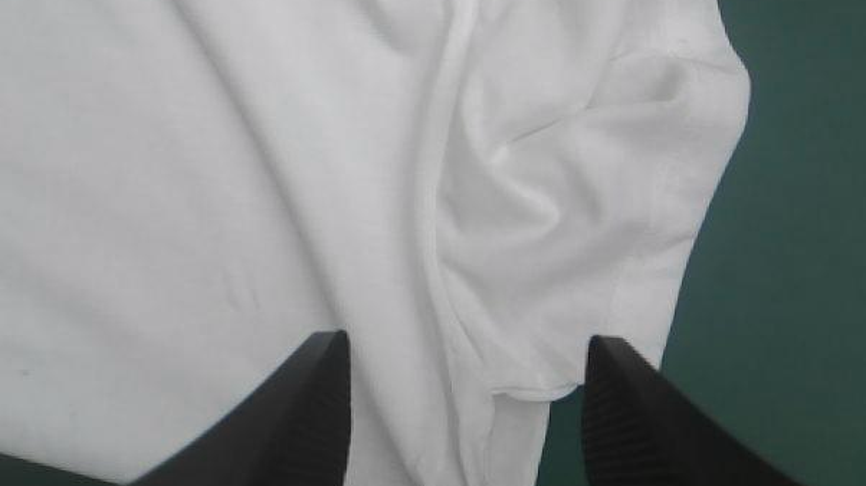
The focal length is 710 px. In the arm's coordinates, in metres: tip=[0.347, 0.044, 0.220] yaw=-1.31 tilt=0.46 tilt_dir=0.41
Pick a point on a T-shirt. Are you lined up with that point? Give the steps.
T-shirt: at (429, 122)
Where the gripper would land: (487, 321)
Offset right in the image ≈ -0.023 m
Offset up in the image ≈ 0.072 m
Image right, in the arm's axes = (cos(yaw), sin(yaw)) = (cos(-1.31), sin(-1.31)) = (0.258, -0.966)
Image up, in the arm's axes = (-sin(yaw), cos(yaw)) = (0.966, 0.258)
Move = offset right × image right + offset up × image up = -0.023 × (0.258, -0.966) + 0.072 × (0.966, 0.258) = (0.064, 0.041) m
Goal = tip + move = (0.347, 0.044) + (0.064, 0.041) = (0.411, 0.085) m
Length of the move = √(0.064² + 0.041²) = 0.076 m
Lined up (within 0.02 m)? 0.076 ≥ 0.02, so no
